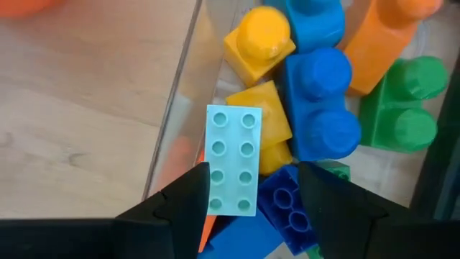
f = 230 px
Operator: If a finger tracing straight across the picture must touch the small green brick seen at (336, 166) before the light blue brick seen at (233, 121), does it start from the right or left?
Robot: right
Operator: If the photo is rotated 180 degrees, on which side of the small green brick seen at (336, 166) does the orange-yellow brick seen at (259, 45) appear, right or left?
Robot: right
